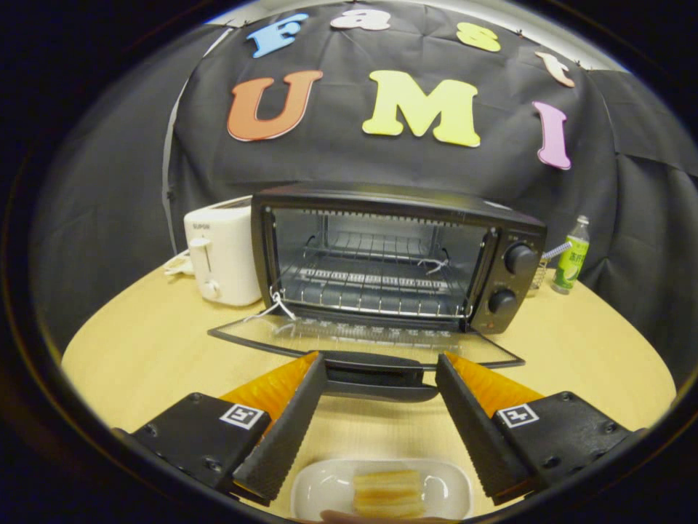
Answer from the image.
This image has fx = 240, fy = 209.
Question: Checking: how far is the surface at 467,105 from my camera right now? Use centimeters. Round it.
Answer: About 50 centimeters.

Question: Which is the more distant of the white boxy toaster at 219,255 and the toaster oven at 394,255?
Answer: The toaster oven.

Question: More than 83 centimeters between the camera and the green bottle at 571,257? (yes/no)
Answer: No.

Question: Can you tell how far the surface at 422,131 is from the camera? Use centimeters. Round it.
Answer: About 55 centimeters.

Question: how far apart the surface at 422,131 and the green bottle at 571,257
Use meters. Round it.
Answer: About 0.53 meters.

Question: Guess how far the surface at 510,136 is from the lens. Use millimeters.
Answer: About 499 millimeters.

